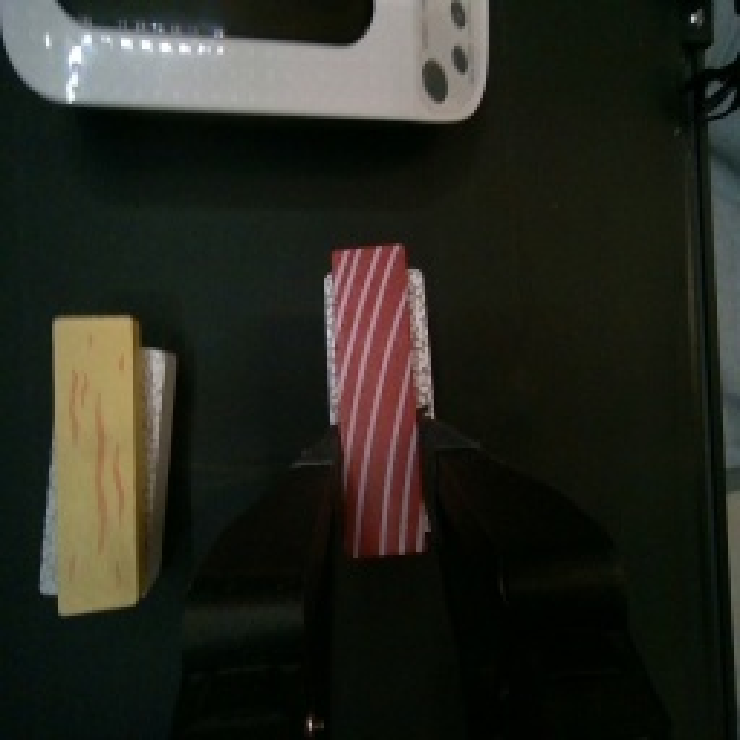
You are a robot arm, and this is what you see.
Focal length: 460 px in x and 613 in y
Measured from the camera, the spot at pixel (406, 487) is 0.13 m away.
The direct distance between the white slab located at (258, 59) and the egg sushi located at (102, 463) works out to 0.13 m.
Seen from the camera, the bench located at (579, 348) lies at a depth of 0.24 m.
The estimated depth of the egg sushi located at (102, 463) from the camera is 0.16 m.
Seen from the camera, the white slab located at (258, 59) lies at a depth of 0.18 m.
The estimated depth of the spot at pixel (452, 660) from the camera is 0.23 m.
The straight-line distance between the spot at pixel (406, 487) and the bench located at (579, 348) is 0.16 m.
